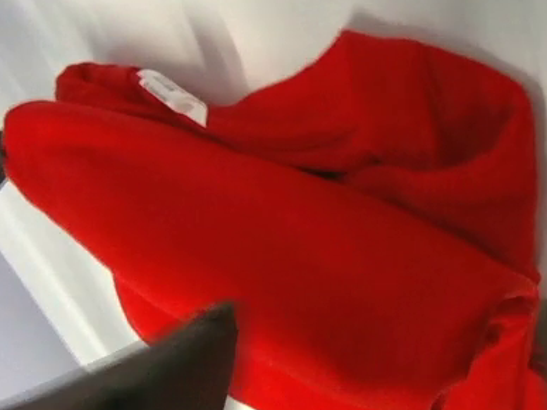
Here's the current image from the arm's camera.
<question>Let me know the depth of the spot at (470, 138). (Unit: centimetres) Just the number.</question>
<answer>16.7</answer>
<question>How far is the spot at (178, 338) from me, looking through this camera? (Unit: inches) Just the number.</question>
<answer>4.5</answer>
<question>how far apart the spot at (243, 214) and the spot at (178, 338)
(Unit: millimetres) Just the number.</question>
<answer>90</answer>
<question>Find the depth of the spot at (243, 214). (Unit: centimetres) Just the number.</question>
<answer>20.2</answer>
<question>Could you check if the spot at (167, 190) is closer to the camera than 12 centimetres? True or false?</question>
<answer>False.</answer>
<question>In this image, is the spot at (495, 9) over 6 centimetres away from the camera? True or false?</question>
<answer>True.</answer>
